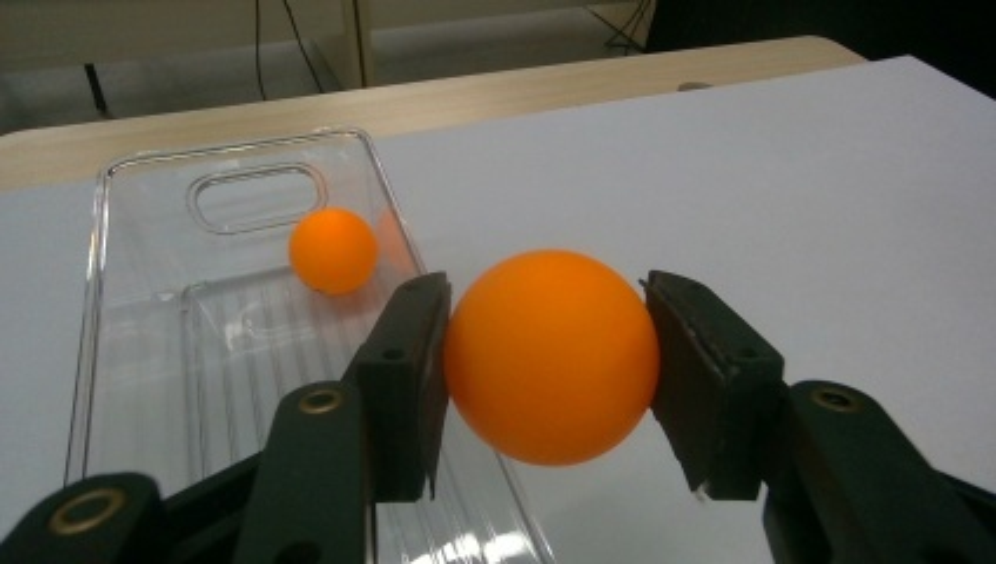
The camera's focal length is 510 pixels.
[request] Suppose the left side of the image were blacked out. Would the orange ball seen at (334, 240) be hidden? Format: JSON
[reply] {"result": "yes"}
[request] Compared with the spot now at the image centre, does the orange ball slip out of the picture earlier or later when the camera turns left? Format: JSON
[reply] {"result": "later"}
